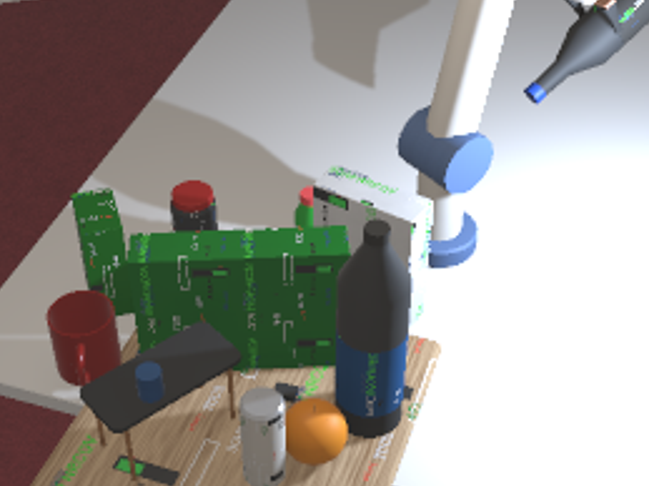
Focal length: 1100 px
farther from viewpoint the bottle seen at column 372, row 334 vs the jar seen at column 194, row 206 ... The jar
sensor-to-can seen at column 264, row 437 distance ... 1.27 metres
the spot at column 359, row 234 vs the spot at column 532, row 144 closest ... The spot at column 359, row 234
